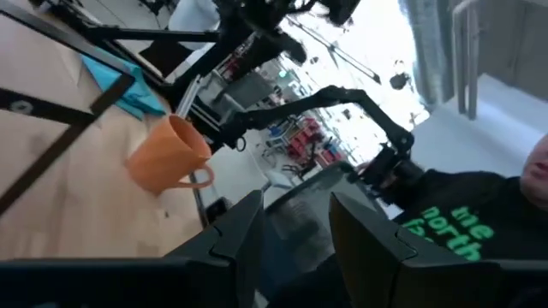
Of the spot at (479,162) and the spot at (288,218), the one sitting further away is the spot at (479,162).
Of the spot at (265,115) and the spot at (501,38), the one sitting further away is the spot at (501,38).
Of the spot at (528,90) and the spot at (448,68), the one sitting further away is the spot at (448,68).
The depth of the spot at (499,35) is 9.0 feet.
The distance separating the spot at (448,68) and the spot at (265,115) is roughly 11.5 feet.
